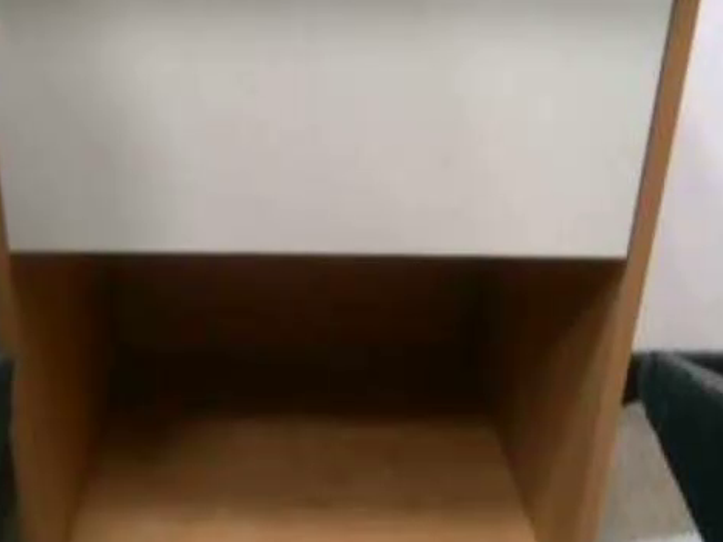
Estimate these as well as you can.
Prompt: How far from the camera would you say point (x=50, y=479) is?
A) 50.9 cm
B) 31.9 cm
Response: A

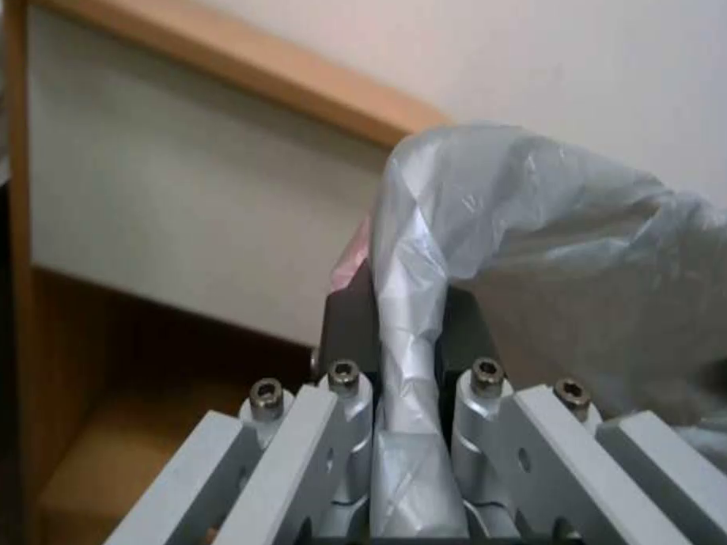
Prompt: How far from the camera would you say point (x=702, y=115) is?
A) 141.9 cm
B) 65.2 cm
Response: B

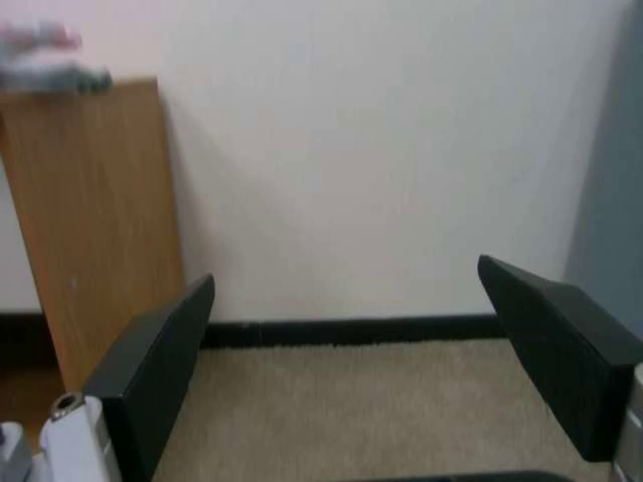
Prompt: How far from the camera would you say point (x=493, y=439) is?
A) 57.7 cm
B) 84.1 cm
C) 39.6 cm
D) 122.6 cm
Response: A

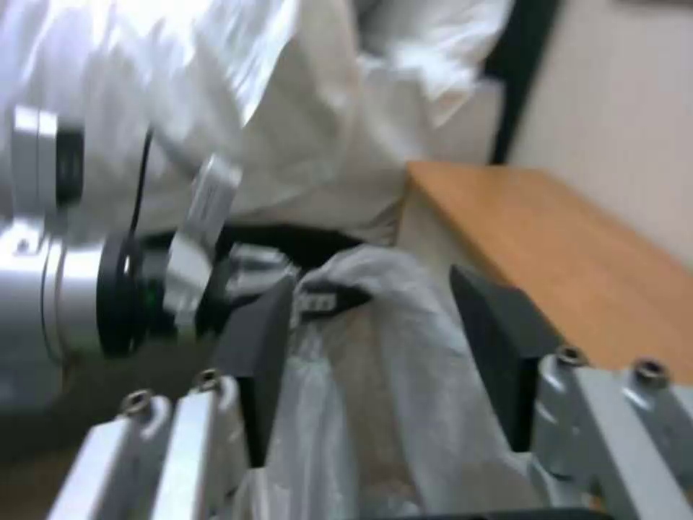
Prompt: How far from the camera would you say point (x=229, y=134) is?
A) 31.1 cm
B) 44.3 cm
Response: B

